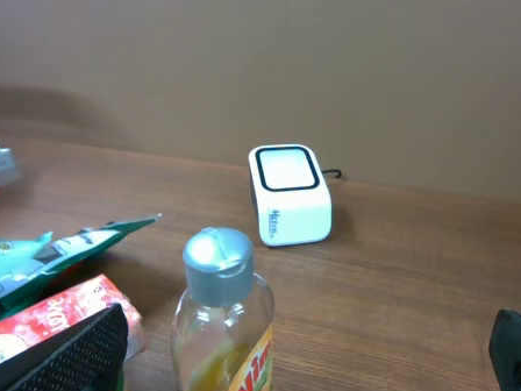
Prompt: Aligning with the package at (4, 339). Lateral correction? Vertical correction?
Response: Left 6 inches, down 3 inches.

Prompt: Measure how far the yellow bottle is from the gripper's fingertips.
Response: 4 inches.

